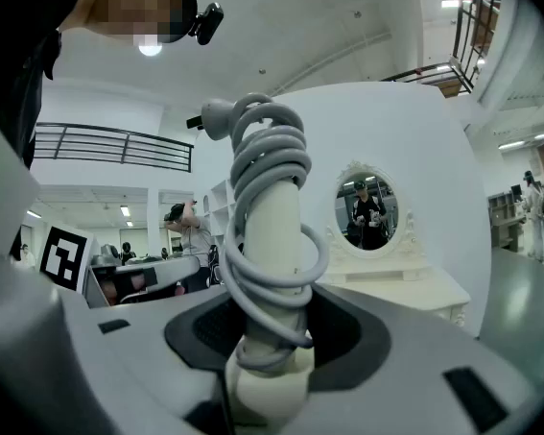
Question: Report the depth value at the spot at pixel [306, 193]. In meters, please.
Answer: 1.25 meters

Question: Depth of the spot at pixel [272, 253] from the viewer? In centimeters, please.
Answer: 8 centimeters

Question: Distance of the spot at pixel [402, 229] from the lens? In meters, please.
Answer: 0.74 meters

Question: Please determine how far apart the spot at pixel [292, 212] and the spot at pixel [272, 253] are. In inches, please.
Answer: 1 inch

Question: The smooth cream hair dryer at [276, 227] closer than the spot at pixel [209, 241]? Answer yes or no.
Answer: yes

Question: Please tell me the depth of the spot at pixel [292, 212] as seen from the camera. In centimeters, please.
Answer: 9 centimeters

